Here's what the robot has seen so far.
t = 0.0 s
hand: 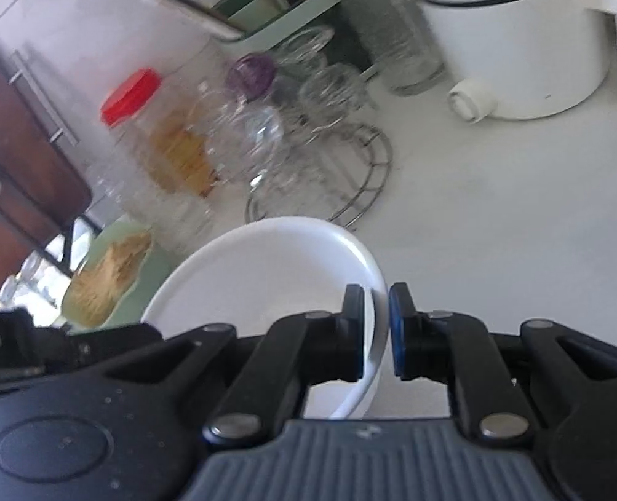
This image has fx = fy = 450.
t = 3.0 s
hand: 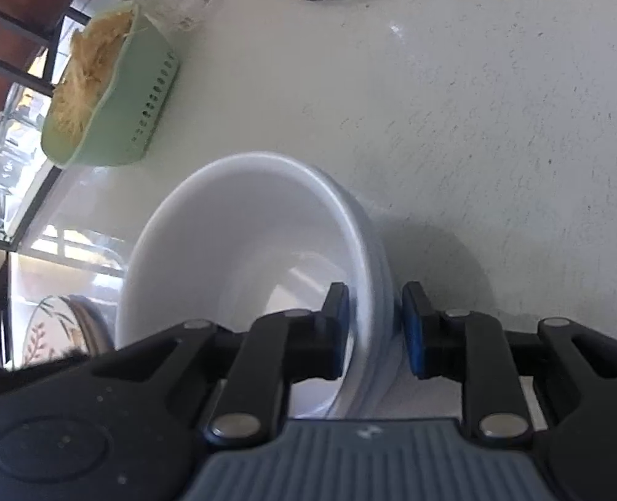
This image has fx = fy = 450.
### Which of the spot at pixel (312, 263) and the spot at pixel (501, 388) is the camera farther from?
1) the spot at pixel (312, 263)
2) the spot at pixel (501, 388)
1

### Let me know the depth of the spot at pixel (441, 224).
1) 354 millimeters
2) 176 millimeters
2

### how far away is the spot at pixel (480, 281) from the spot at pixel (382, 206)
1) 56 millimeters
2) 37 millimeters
1

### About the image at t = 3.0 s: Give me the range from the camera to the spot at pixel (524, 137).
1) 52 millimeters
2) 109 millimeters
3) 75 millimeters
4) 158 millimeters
4

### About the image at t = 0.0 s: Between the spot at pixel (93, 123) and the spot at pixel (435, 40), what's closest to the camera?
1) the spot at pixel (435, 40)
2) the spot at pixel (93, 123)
1

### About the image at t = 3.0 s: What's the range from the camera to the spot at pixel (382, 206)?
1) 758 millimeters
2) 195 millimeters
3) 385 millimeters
2

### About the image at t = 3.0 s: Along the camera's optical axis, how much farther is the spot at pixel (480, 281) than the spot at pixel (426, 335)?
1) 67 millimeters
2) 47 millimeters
1

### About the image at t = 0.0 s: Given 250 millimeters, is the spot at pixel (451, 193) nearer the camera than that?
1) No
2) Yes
1

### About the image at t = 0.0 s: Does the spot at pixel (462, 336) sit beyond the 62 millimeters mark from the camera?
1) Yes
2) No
1

